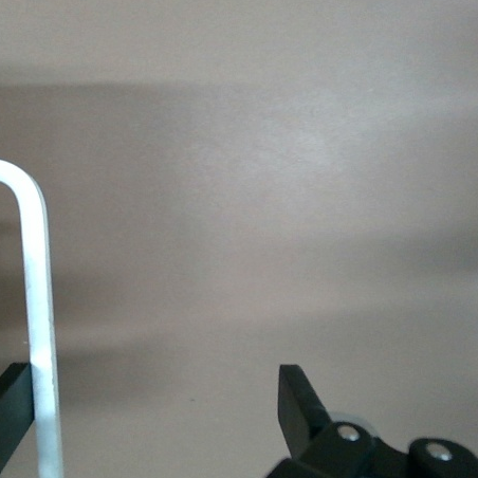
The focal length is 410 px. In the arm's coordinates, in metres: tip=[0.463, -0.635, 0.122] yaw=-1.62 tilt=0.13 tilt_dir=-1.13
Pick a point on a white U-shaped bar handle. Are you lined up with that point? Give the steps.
White U-shaped bar handle: pixel (39, 294)
Where the gripper would land: (148, 317)
Error right in the image ≈ -0.040 m
Error up in the image ≈ 0.044 m
Image right, in the arm's axes = (cos(yaw), sin(yaw)) = (cos(-1.62), sin(-1.62)) = (-0.049, -0.999)
Image up, in the arm's axes = (-sin(yaw), cos(yaw)) = (0.999, -0.049)
Move = error right · image right + error up · image up = -0.040 · (-0.049, -0.999) + 0.044 · (0.999, -0.049) = (0.046, 0.038) m
Goal = tip + move = (0.463, -0.635) + (0.046, 0.038) = (0.509, -0.597) m
Distance to move = √(0.046² + 0.038²) = 0.060 m
Lined up (within 0.02 m)? 0.060 ≥ 0.02, so no
